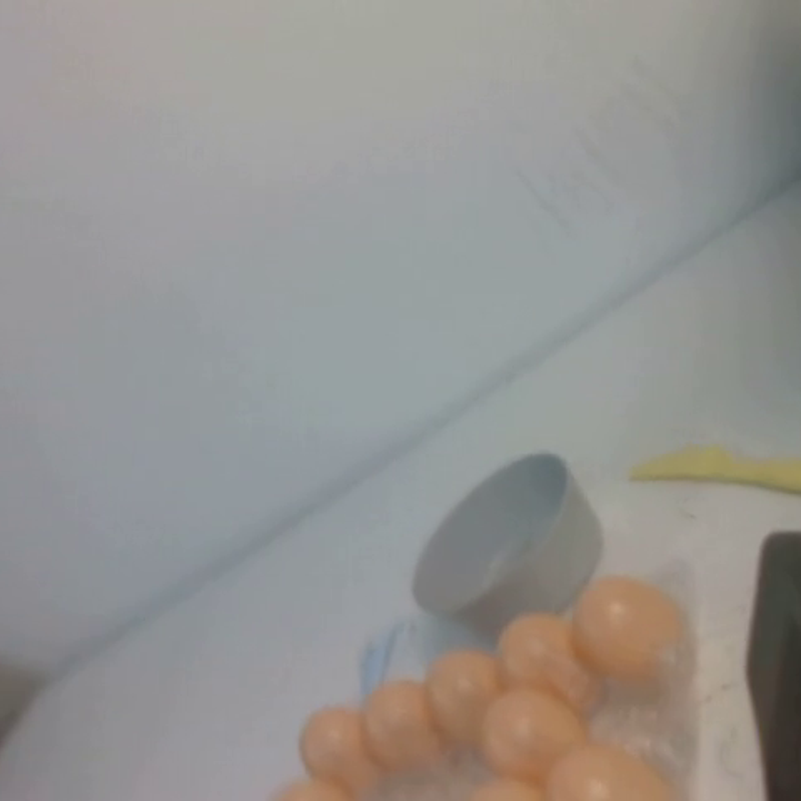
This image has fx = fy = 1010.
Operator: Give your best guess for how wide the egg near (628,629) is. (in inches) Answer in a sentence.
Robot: A gripper closing on the egg near (628,629) needs an opening of about 1.8 in.
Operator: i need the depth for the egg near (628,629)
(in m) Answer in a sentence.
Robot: The range from the camera to the egg near (628,629) is 0.444 m.
